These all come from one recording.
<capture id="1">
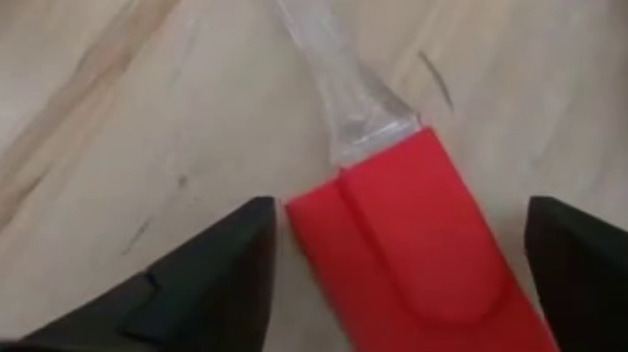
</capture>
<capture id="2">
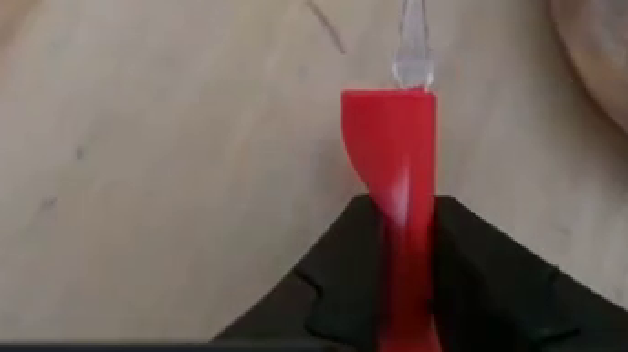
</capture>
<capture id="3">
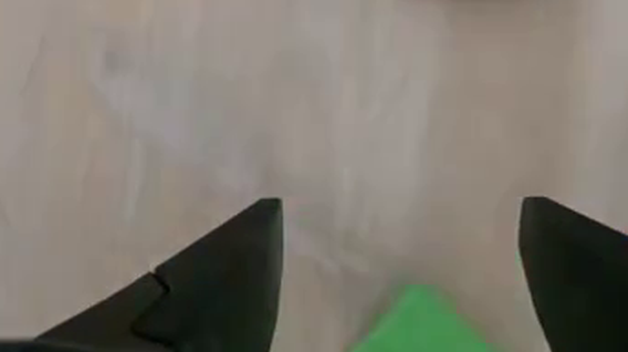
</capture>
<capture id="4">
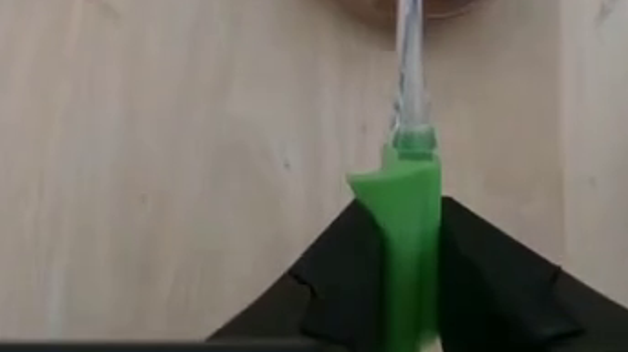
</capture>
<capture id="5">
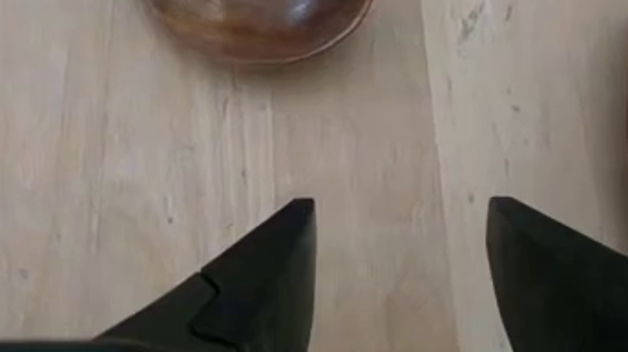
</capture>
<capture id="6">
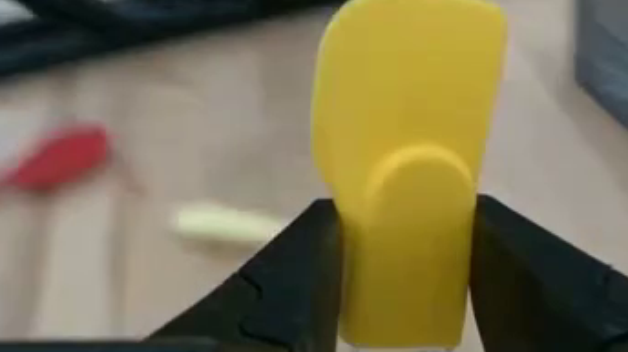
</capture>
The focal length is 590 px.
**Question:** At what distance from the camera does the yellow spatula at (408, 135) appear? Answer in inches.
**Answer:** 3.7

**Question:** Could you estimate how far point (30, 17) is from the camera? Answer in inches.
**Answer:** 19.6

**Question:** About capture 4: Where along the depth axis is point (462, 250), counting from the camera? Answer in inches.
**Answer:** 3.3

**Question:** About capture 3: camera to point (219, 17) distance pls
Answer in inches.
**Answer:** 6.9

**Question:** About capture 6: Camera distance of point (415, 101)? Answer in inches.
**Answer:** 3.6

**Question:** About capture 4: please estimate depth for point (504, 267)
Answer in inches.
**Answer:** 3.0

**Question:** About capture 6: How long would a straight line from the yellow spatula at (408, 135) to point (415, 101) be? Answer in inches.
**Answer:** 0.2

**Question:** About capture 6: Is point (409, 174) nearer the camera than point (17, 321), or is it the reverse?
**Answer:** point (409, 174)

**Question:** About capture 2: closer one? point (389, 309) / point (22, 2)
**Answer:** point (389, 309)

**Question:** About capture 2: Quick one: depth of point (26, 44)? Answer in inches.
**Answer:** 4.5

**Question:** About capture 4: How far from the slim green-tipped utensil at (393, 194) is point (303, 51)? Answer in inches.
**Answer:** 3.4

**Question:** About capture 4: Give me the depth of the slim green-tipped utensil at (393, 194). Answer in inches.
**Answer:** 3.5

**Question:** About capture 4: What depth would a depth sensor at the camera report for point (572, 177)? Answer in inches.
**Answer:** 6.2

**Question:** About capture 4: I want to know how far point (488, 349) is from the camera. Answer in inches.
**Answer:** 2.9

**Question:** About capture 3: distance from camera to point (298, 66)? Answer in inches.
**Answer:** 6.9

